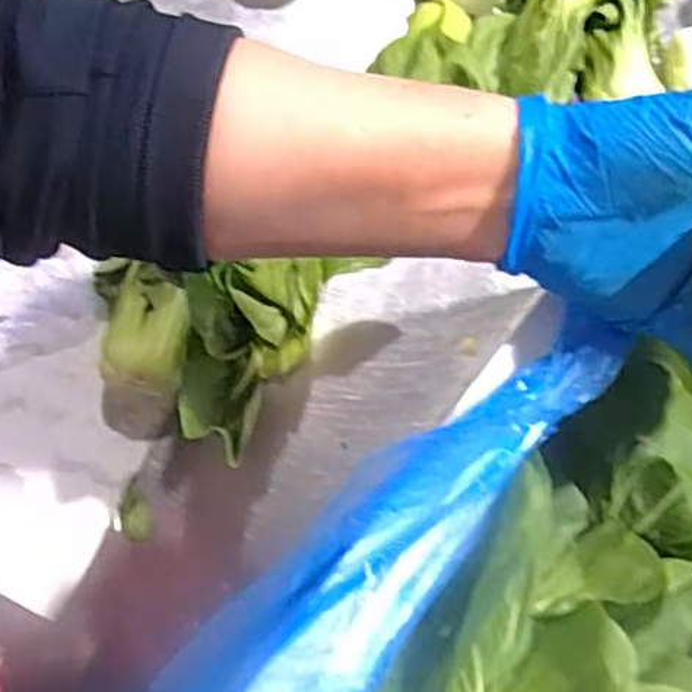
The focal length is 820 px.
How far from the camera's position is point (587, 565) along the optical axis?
1.145 feet

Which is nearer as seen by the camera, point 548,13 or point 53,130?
point 53,130

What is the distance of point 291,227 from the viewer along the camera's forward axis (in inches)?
11.76

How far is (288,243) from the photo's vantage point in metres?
0.306

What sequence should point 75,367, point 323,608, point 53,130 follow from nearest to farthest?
point 53,130 < point 323,608 < point 75,367

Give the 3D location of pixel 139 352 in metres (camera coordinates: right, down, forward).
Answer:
(-0.137, 0.001, 0.547)

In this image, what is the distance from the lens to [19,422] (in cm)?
59.1

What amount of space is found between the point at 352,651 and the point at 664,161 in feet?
0.668

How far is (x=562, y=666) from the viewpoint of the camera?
31.1 cm

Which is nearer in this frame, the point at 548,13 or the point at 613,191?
the point at 613,191

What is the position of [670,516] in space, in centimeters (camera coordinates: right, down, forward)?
(13.8, 6.9, 35.7)

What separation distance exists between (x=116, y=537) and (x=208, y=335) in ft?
0.663

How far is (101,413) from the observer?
59.2 cm

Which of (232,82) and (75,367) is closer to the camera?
(232,82)

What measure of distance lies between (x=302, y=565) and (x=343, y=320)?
296mm

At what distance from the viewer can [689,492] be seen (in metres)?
0.357

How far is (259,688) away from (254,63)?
22.5 cm

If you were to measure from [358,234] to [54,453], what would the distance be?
369 millimetres

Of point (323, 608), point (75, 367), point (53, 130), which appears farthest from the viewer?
point (75, 367)

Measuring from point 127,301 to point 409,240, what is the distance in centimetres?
32.0

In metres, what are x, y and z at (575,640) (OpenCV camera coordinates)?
(0.084, 0.104, 0.314)

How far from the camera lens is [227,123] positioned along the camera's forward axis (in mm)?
280

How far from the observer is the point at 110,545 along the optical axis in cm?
57.3
